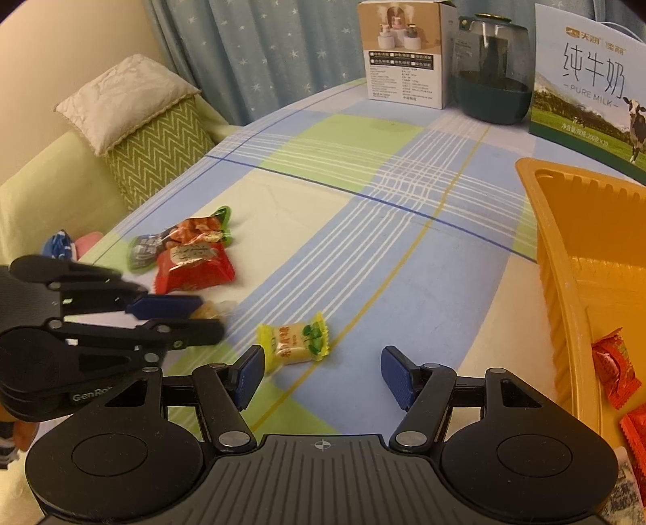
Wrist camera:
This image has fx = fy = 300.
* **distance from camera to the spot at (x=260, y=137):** 0.407 m
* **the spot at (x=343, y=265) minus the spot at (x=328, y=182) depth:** -0.074 m
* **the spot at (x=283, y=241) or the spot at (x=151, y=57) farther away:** The spot at (x=151, y=57)
